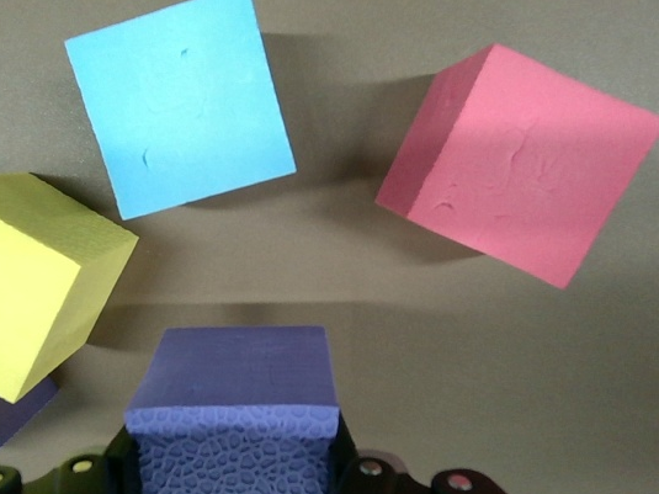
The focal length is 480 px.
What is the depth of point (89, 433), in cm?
24.5
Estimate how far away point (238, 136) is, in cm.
15.3
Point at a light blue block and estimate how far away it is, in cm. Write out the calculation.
Pixel: (175, 83)
Edges: (155, 12), (214, 194)
Span in the image = sqrt((214 - 155)^2 + (194 - 12)^2) = 191 px
Real span: about 5.9 cm
Depth = focal length * real span / span in the image = 480 * 5.9 / 191 = 14.8 cm
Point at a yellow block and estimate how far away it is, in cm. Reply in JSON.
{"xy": [9, 267], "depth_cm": 16.4}
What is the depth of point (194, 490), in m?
0.134
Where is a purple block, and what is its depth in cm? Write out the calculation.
Pixel: (233, 409)
Edges: (137, 439), (333, 437)
Span in the image = sqrt((333 - 137)^2 + (439 - 437)^2) = 196 px
Real span: about 5.4 cm
Depth = focal length * real span / span in the image = 480 * 5.4 / 196 = 13.2 cm
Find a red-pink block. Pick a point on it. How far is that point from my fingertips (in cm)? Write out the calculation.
Where the fingertips would meet: pixel (238, 440), depth: about 16.4 cm
Red-pink block: pixel (517, 159), depth: about 15.1 cm
Ahead = object depth - fingertip depth = 15.1 - 16.4 = -1.3 cm
Right of the fingertips: about 8.9 cm
Down from the fingertips: about -9.4 cm
Straight-line distance = sqrt(ahead^2 + right^2 + down^2) = sqrt((-1.3)^2 + 8.9^2 + (-9.4)^2) = 13.0 cm
